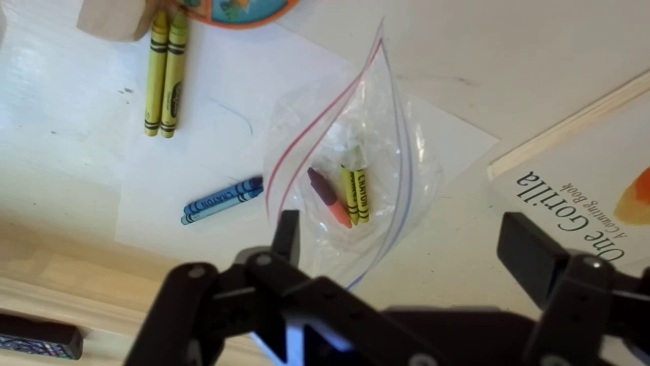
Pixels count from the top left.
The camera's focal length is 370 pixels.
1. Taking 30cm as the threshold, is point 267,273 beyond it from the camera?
No
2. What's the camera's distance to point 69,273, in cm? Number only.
38.6
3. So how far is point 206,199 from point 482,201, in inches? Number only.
8.4
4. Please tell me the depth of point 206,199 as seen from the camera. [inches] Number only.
11.8
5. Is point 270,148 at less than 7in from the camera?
No
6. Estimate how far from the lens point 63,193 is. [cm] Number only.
31.6
